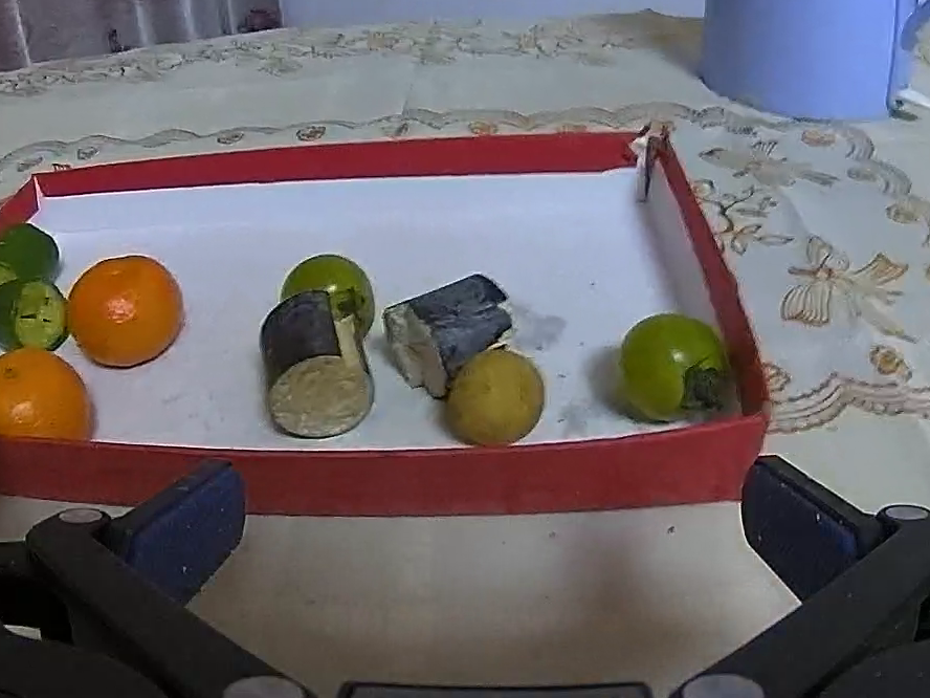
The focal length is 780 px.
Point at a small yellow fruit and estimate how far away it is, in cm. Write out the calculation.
Pixel: (499, 387)
Edge pixels: (448, 397), (545, 397)
Size in pixels = 545 - 448 = 97 px
Real size ≈ 2.9 cm
Distance from the camera = focal length · real size / size in pixels = 780 · 2.9 / 97 = 23.3 cm
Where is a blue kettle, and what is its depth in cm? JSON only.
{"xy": [818, 14], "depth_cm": 44.6}
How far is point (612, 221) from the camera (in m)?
0.352
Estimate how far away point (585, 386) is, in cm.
26.4
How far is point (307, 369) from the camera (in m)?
0.229
